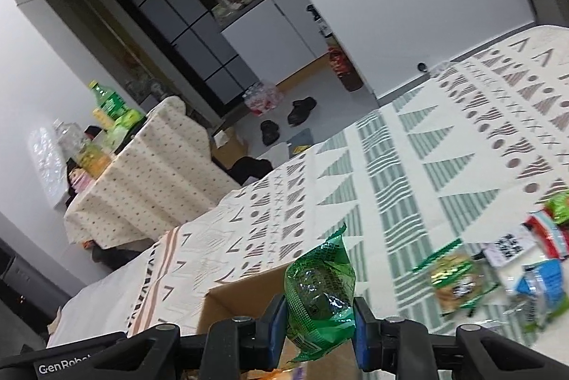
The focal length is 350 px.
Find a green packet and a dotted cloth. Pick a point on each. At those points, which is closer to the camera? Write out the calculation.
Green packet: pixel (318, 283), depth ≈ 14.0 cm
Dotted cloth: pixel (164, 181), depth ≈ 94.9 cm
Compare the depths: 14.0 < 94.9
Closer: green packet
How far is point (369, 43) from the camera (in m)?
1.40
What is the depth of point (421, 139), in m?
0.52
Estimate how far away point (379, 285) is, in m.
0.39
